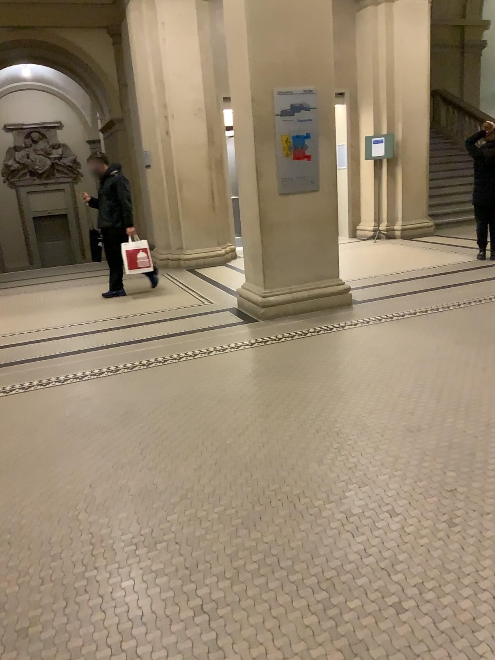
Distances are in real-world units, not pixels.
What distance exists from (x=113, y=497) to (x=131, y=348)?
233 cm

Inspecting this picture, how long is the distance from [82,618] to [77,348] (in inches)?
126

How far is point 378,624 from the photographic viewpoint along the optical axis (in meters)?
1.70

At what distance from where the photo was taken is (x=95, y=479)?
8.73 ft

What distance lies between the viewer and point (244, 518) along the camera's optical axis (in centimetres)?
228

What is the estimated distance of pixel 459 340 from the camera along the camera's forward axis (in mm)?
4176

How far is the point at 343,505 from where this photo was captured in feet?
7.59

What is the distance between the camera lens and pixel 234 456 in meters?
2.78

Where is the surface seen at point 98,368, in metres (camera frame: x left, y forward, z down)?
(1.16, 4.26, 0.36)

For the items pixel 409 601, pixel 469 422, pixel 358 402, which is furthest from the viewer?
pixel 358 402

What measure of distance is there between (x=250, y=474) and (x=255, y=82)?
367 centimetres

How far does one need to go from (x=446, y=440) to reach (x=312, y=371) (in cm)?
125

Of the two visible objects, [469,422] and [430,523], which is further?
[469,422]

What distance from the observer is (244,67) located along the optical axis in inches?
189

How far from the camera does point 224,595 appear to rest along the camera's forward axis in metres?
1.87

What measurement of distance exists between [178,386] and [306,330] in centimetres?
147

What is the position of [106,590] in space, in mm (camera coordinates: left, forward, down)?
(497, 1929, 945)

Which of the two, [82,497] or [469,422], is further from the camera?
[469,422]

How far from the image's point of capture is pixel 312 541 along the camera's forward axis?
2107 millimetres

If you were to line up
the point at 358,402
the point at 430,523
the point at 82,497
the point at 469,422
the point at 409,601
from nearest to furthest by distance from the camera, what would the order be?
the point at 409,601
the point at 430,523
the point at 82,497
the point at 469,422
the point at 358,402

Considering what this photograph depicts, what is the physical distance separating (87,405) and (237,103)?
2.98 m

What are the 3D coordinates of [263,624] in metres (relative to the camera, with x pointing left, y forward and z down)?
(-0.05, 1.75, 0.96)
